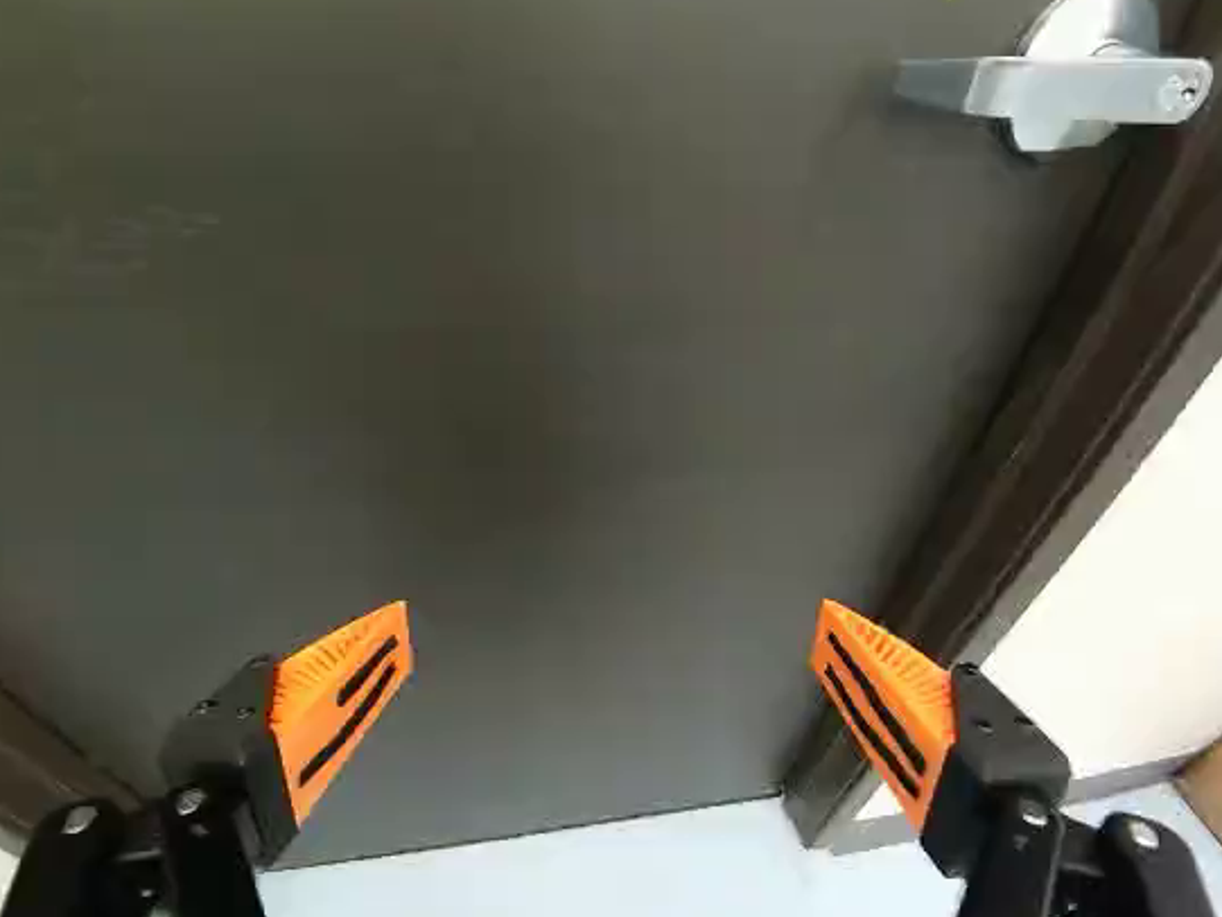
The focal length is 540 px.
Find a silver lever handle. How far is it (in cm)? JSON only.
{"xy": [1089, 75], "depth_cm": 23.5}
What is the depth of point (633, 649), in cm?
58.7
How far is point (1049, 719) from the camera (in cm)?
68.9
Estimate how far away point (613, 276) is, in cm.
33.2
